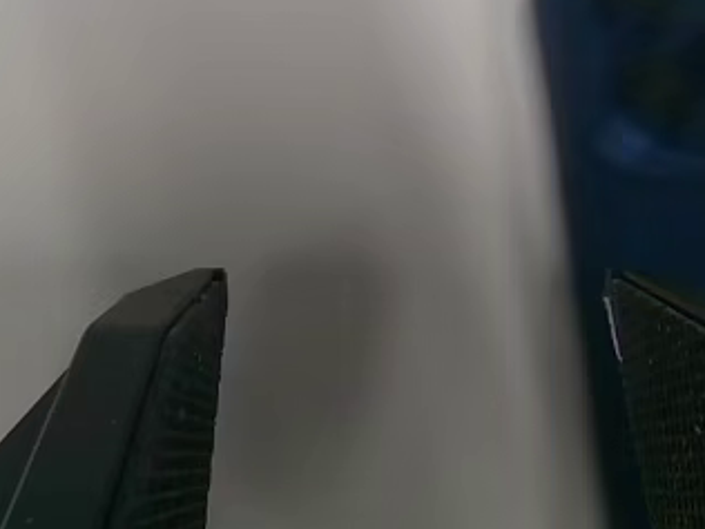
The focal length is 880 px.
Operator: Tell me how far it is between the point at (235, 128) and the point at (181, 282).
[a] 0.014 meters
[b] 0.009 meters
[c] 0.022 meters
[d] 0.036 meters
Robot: [d]
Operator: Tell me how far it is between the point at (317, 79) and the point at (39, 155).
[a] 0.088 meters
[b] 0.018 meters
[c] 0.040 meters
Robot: [c]
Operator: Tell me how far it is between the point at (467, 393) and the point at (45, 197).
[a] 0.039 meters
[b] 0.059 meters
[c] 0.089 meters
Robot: [b]
